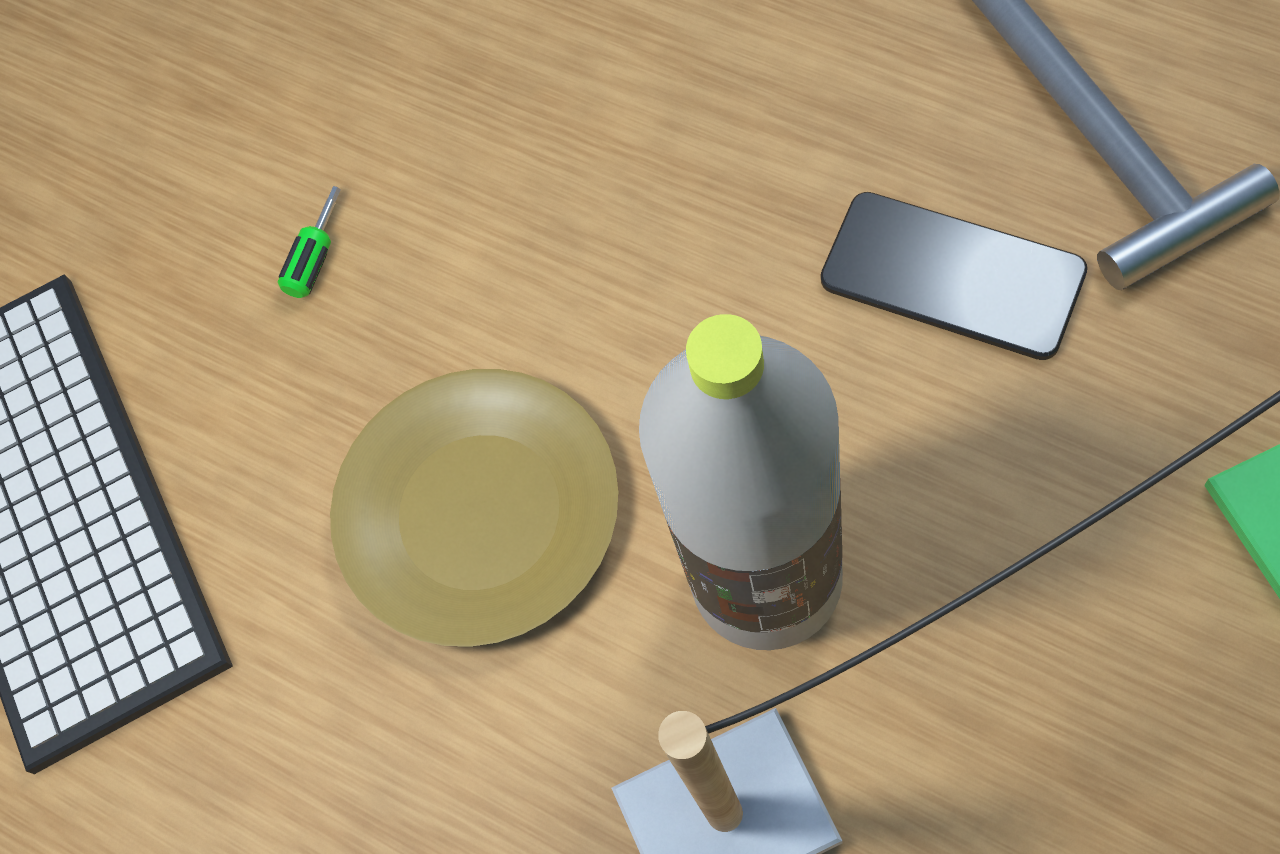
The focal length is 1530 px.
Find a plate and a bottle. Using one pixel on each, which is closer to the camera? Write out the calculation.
Plate: pixel (474, 507), depth ≈ 92.5 cm
Bottle: pixel (749, 481), depth ≈ 64.6 cm
Compare the depths: 64.6 < 92.5
Closer to the camera: bottle
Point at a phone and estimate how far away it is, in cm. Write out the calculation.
Location: (955, 275)
Opposite edges: (837, 236), (1072, 311)
Size in pixels = √((1072 - 837)² + (311 - 236)²) = 247 px
Actual size ≈ 15.0 cm
Depth = focal length × actual size / size in pixels = 1530 × 15.0 / 247 = 92.9 cm
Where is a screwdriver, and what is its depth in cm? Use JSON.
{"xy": [307, 254], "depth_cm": 98.7}
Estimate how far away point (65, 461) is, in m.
0.958
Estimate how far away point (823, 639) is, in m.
0.871
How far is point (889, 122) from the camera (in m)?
0.993
